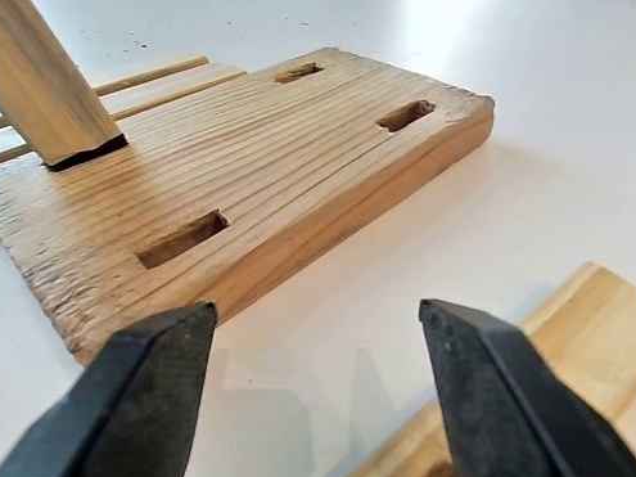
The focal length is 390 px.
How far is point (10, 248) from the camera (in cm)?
13.9
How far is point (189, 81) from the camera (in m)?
0.240
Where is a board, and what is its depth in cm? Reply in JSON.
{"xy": [240, 179], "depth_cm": 16.4}
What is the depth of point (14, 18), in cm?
13.9
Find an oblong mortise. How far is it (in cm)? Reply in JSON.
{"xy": [208, 224], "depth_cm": 15.2}
